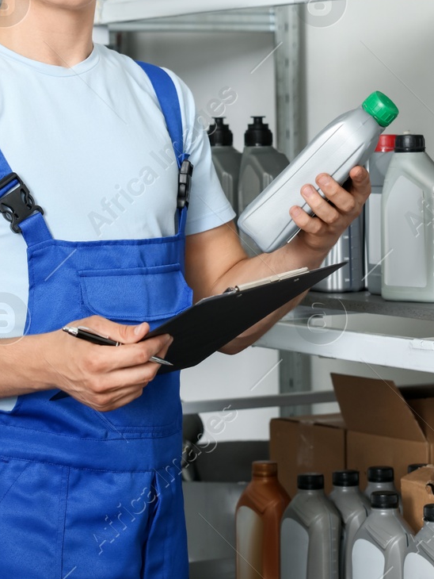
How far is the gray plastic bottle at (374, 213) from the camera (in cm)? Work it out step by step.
Opposite edges: (383, 134), (368, 290)
Actual span ≈ 24.8 cm
Span in the image = √((383 − 368)² + (290 − 134)²) = 157 px
Focal length ≈ 1300 px
Distance = focal length × actual span / span in the image = 1300 × 24.8 / 157 = 205.4 cm
